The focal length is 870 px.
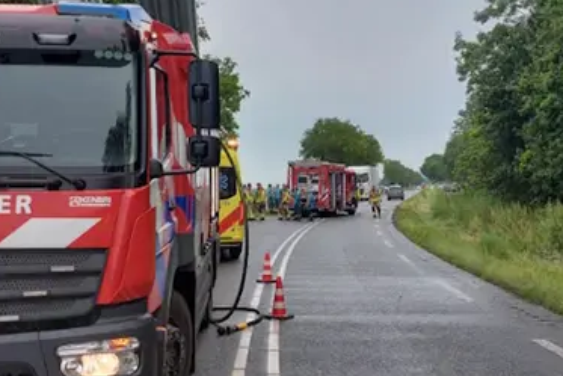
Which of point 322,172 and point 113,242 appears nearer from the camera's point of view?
point 113,242

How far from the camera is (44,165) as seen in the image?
5208 millimetres

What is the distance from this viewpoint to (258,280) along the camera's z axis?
53.5 ft

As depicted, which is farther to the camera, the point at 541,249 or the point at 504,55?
the point at 504,55

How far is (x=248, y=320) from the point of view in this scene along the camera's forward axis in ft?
37.2

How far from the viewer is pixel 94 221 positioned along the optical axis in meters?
5.13

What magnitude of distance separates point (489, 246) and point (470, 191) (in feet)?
79.3

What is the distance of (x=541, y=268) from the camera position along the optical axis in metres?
17.8

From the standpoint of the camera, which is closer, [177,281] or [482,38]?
[177,281]

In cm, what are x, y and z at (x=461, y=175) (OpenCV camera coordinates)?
(1099, -76, 5374)

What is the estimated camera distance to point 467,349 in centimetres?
967

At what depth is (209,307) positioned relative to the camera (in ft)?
33.4

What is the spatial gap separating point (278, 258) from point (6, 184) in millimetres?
16208

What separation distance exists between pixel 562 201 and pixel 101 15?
31.8 metres

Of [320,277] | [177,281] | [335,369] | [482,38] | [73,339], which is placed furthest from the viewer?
[482,38]

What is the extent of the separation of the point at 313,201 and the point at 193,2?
120ft

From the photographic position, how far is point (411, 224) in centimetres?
3792

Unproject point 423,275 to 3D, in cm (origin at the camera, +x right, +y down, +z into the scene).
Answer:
(293, 180, 1831)

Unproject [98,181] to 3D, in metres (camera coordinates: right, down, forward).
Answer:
(-1.09, -0.04, 5.20)

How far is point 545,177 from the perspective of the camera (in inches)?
1374

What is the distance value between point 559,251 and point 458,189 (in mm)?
34792

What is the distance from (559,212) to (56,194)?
67.4 ft

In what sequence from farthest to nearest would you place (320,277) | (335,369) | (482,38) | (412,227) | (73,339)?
1. (482,38)
2. (412,227)
3. (320,277)
4. (335,369)
5. (73,339)
